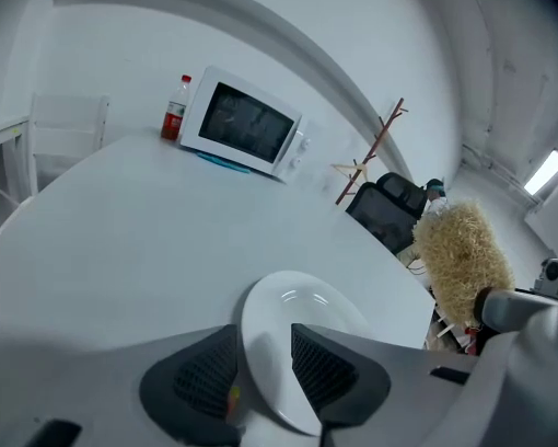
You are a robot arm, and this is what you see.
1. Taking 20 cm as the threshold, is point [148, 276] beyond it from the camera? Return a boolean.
False
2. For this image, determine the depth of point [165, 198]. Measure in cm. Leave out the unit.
19.6
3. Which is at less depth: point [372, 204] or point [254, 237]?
point [254, 237]
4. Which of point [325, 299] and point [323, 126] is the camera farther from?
point [323, 126]
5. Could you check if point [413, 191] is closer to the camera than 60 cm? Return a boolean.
False
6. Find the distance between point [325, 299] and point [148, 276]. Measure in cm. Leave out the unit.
17.5
